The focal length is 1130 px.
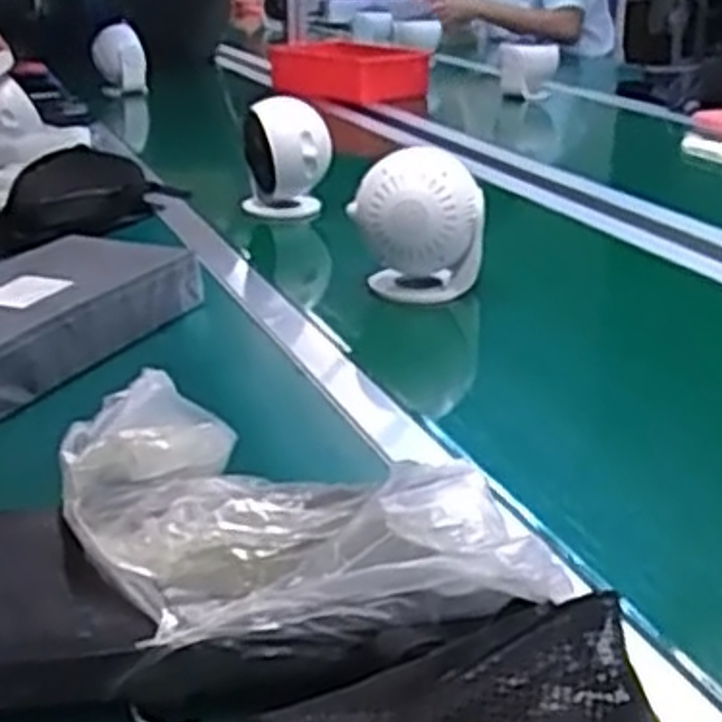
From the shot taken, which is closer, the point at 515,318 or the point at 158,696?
the point at 158,696

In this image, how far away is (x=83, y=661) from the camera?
19.21 inches

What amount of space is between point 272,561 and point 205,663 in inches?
2.81

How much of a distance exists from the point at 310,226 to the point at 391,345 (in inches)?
13.81

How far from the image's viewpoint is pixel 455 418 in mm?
1079

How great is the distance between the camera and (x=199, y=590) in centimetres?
52.5

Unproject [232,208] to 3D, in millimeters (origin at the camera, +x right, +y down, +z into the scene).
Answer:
(-158, -186, 1375)

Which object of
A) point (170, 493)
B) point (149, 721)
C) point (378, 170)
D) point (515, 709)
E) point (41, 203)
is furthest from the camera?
point (41, 203)

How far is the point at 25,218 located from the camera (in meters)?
1.238

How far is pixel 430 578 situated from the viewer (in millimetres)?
507

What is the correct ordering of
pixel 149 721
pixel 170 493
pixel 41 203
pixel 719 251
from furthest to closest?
pixel 41 203 → pixel 719 251 → pixel 170 493 → pixel 149 721

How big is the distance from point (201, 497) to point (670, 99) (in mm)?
1656

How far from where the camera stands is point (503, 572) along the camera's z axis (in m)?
0.508

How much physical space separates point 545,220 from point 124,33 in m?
1.307

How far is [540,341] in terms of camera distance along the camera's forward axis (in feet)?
3.382

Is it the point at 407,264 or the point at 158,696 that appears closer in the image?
the point at 158,696

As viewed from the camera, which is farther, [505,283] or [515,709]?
[505,283]

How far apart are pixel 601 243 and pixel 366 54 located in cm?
113.5

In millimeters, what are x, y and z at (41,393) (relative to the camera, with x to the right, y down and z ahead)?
(-237, 24, 831)

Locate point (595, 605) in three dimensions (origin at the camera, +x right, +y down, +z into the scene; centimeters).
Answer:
(9.0, 9.4, 44.0)

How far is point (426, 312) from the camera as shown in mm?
1079

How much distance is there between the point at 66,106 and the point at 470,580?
1895 millimetres

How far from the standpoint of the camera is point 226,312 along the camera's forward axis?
104.7 cm
